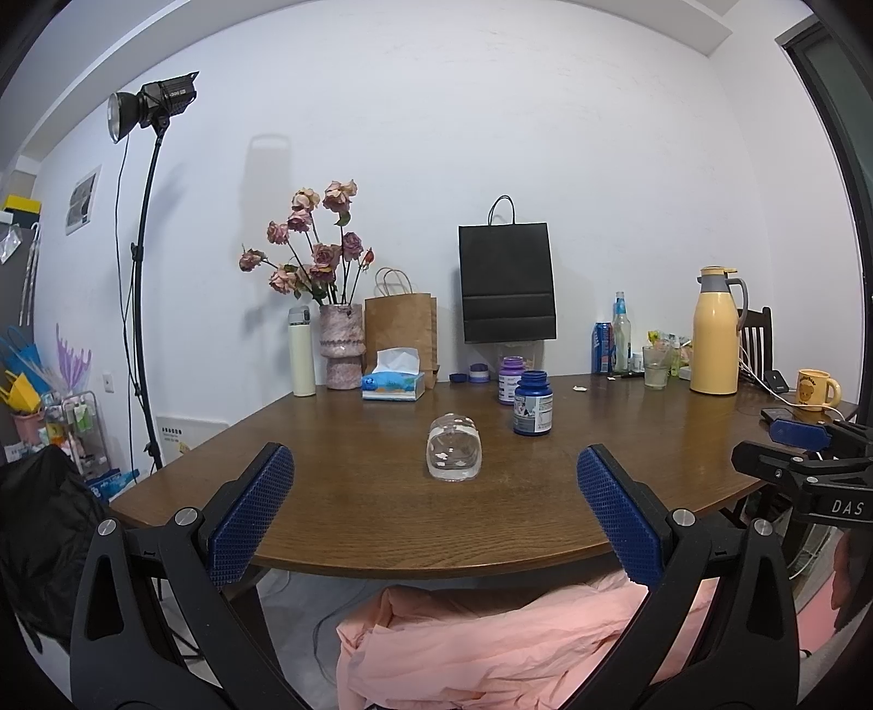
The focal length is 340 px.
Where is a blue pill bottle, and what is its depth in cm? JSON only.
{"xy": [532, 415], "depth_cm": 50.4}
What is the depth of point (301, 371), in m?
0.836
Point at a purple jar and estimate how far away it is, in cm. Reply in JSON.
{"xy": [513, 363], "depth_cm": 70.7}
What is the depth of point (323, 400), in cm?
79.6
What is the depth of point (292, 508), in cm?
30.5
